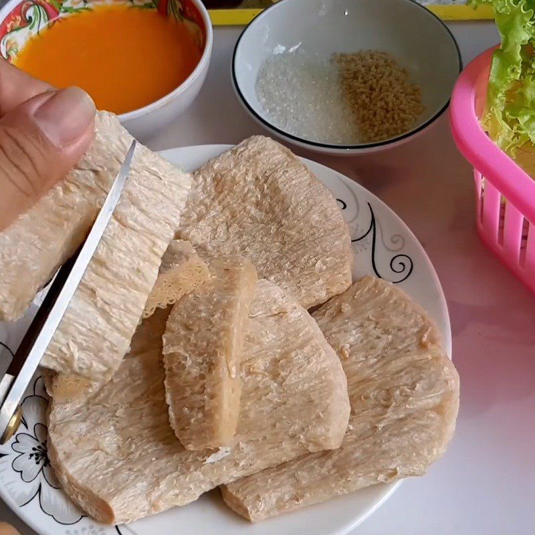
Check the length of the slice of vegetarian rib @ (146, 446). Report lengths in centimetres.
9.5
